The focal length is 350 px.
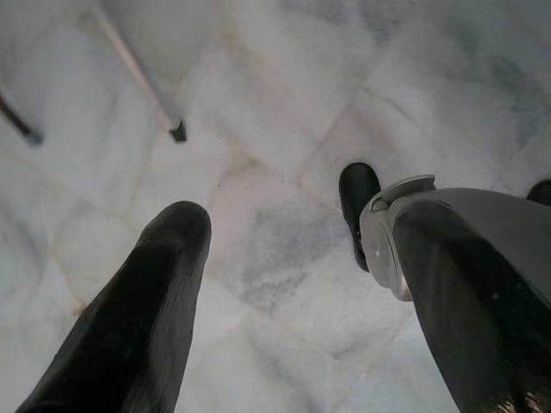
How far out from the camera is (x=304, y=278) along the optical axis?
0.623 meters

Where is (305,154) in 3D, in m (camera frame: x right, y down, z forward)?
(0.046, -0.089, 0.596)

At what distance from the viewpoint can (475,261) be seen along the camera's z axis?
6.9 centimetres

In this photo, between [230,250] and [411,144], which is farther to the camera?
[230,250]

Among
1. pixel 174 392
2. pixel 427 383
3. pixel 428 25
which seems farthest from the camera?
pixel 427 383

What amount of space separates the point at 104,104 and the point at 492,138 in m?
0.668

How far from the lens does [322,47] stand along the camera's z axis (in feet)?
1.860

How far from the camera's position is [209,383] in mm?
675

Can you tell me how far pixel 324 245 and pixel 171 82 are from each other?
15.37 inches

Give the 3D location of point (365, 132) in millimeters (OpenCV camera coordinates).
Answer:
(145, -122, 578)

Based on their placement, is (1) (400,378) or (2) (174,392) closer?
(2) (174,392)

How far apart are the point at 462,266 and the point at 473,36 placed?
0.603 m

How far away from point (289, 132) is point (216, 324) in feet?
1.256

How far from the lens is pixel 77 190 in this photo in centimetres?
66.3

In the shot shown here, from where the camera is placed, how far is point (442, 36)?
0.541m

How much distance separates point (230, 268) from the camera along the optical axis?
64.0 centimetres

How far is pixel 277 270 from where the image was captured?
0.628 metres

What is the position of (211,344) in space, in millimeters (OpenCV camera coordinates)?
(-129, 266, 665)

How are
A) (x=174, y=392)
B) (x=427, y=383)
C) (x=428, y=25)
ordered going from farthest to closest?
(x=427, y=383), (x=428, y=25), (x=174, y=392)

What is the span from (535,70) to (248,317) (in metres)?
0.623

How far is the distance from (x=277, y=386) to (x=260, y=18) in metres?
0.658

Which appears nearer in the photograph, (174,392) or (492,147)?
(174,392)

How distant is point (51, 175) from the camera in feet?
2.187
